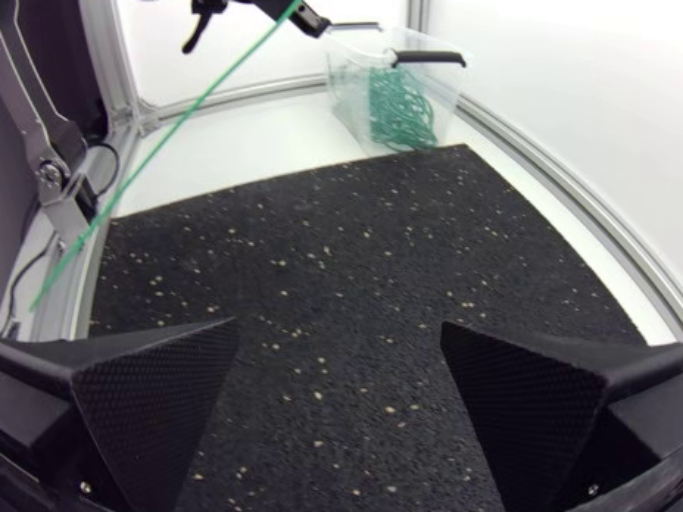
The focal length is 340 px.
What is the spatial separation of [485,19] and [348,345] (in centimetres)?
65.5

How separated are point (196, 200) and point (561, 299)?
478mm

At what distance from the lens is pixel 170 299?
32.3cm

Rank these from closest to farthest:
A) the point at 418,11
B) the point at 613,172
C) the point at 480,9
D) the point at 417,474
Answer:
the point at 417,474, the point at 613,172, the point at 480,9, the point at 418,11

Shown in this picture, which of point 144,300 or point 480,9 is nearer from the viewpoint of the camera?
point 144,300

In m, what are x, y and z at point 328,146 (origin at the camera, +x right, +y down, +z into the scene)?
(-0.021, -0.185, 0.544)

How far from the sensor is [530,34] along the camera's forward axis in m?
0.420

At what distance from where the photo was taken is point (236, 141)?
0.568m

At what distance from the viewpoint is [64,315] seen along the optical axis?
10.93 inches

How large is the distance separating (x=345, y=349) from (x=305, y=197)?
0.219 metres

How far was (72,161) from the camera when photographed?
315 millimetres

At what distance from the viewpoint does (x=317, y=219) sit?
40.0 cm

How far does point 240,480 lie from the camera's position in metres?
0.206

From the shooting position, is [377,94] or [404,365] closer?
[404,365]

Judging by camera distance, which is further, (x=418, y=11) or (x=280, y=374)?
(x=418, y=11)

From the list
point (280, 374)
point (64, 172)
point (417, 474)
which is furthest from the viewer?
point (64, 172)

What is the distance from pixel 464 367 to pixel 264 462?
20.4cm

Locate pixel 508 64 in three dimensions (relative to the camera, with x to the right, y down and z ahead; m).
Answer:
(0.318, -0.361, 0.501)

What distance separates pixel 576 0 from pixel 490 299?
47.5 centimetres

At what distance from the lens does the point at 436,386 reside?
0.259 m

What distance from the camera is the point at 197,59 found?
2.005ft

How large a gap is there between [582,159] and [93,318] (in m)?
0.720

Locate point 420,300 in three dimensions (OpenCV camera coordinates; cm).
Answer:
(7.7, 4.4, 31.9)
